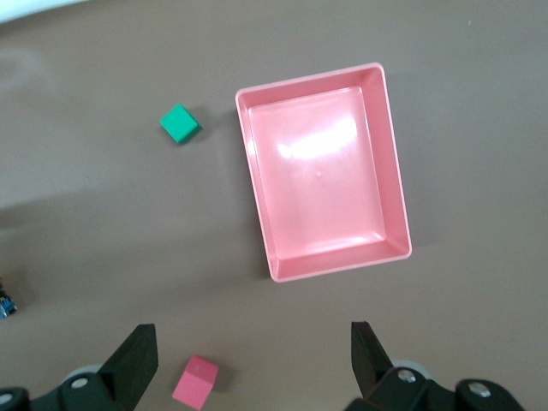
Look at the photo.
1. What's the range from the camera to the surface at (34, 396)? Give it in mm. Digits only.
696
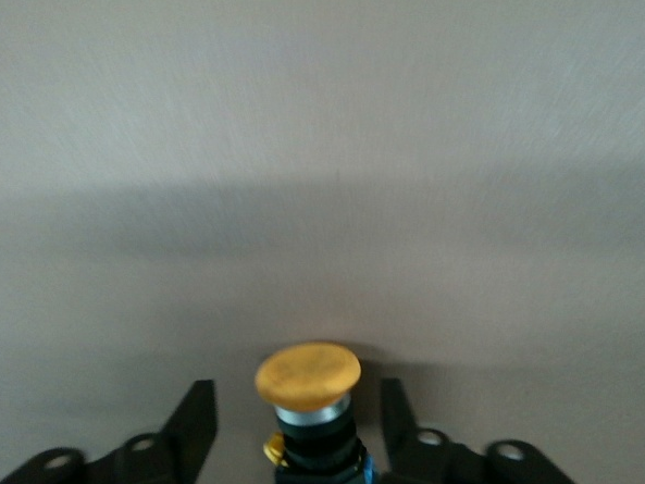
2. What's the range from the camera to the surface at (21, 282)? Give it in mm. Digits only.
188
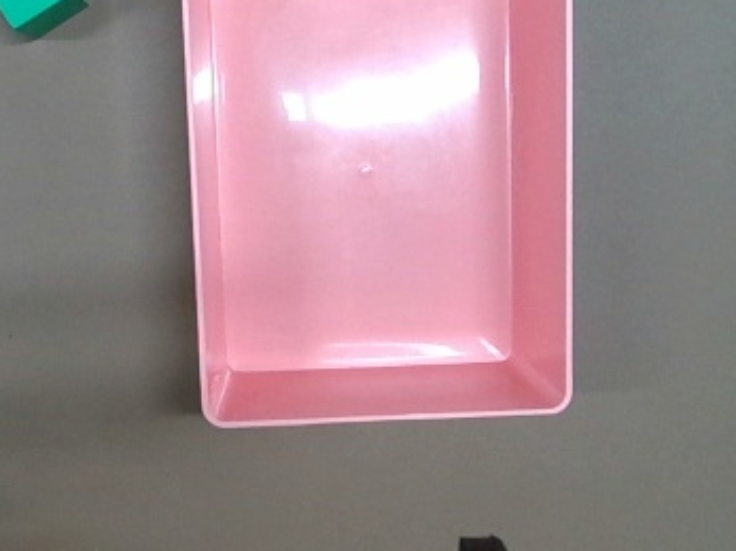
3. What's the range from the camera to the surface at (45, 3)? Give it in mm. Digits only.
529
